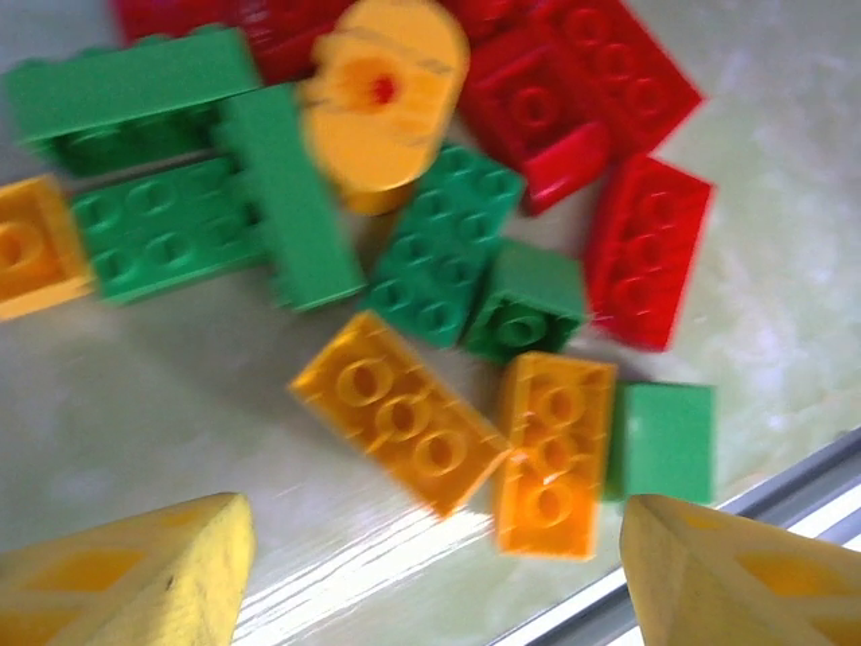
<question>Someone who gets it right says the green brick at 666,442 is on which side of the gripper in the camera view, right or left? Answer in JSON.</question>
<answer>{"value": "right"}</answer>
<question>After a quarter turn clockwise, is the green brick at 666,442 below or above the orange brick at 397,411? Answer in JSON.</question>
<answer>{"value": "below"}</answer>
